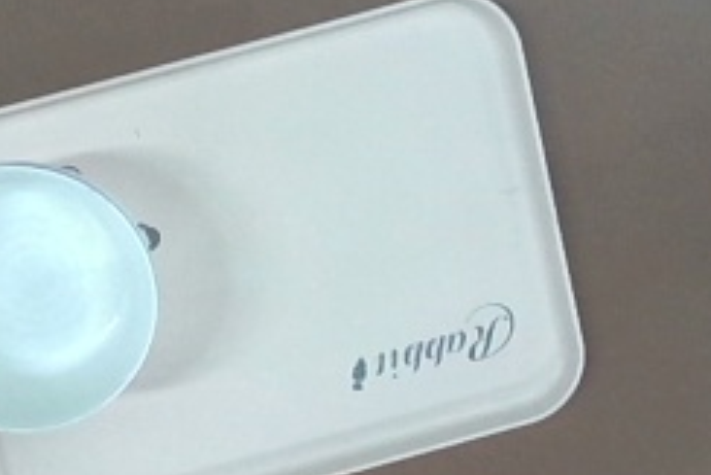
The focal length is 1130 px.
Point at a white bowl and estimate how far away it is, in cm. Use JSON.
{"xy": [16, 284], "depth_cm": 52.9}
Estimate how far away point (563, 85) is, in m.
0.547
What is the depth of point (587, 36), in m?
0.543
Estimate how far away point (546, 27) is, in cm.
54.1
